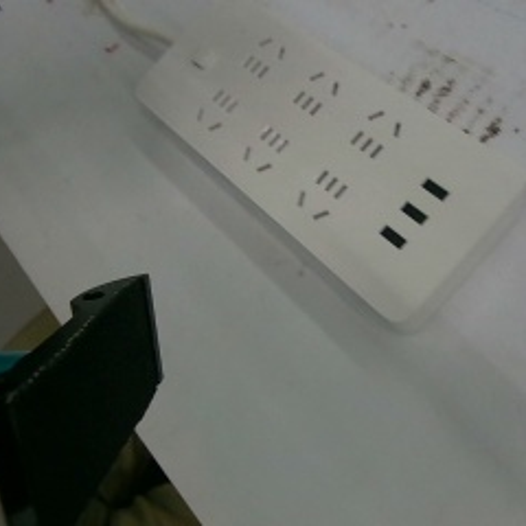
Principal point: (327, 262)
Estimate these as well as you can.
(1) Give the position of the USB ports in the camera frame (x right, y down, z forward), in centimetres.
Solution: (3.7, -2.1, 20.9)
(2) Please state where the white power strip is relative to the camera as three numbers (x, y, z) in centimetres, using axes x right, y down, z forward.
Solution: (0.2, -4.8, 22.8)
